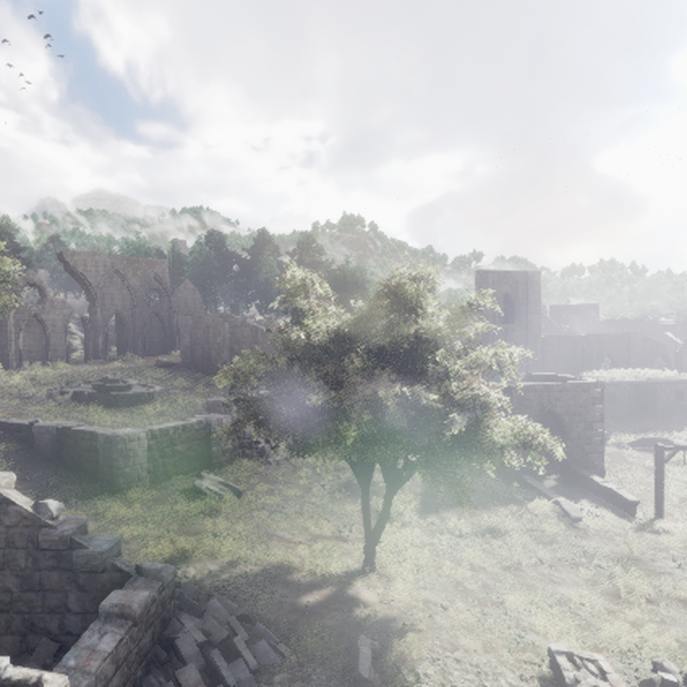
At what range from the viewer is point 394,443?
1449cm

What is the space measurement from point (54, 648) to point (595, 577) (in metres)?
15.6

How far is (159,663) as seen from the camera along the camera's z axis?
11.0 m

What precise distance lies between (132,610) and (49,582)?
2.70 metres

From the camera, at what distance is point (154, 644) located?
11259 mm

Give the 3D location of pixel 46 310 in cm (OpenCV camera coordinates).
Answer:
(-2416, -259, 4482)

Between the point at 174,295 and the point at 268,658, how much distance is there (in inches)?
1887

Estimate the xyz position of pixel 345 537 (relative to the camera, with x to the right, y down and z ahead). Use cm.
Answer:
(16, 726, 1917)

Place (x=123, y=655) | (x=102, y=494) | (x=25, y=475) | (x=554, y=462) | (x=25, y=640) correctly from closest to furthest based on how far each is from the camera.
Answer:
(x=123, y=655), (x=25, y=640), (x=102, y=494), (x=25, y=475), (x=554, y=462)

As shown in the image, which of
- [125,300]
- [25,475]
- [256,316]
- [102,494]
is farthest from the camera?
[256,316]

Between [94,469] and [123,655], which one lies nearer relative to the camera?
[123,655]

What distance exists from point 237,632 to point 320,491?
34.4 feet

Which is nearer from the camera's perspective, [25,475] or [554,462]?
[25,475]

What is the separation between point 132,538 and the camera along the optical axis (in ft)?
58.8

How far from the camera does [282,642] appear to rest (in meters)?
12.9

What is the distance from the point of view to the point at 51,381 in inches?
1522

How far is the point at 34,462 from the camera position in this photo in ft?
77.7

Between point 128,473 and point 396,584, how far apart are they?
12.2 m

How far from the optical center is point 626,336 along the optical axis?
4703cm

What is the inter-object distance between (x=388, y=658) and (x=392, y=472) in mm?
5157

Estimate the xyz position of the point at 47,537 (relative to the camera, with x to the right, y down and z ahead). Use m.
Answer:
(-6.33, 4.22, 11.65)

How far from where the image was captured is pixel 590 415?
2589cm

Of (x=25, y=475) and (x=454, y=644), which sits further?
(x=25, y=475)
